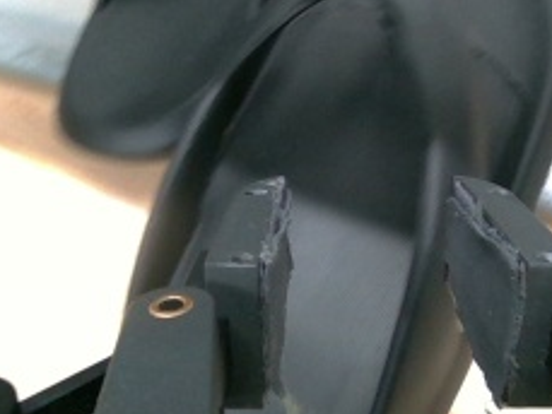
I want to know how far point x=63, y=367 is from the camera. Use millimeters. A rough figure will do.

~205 mm

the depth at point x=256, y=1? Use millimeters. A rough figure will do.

~215 mm

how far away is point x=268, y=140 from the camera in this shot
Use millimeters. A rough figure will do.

~190 mm

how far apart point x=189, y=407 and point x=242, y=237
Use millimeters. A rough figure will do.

~30 mm

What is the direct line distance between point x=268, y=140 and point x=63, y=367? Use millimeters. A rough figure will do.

~114 mm

